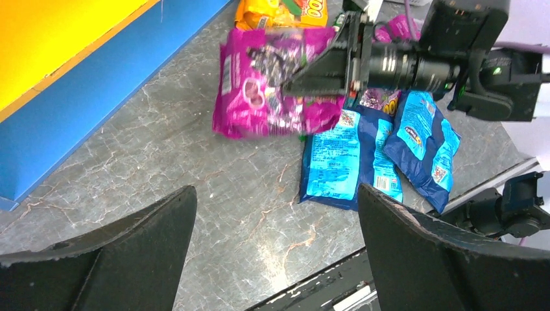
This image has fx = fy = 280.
Prompt: distance gripper fingertips→the purple candy bag seen at 264,54? Use inches.
Response: 9.6 inches

Prompt: How far should the hand move laterally to line up with the yellow board seen at 54,30? Use inches.
Response: Left: 8.4 inches

Prompt: How far ahead, along the approach direction, is the yellow board seen at 54,30 from the gripper fingers? Use inches.
Response: 7.2 inches

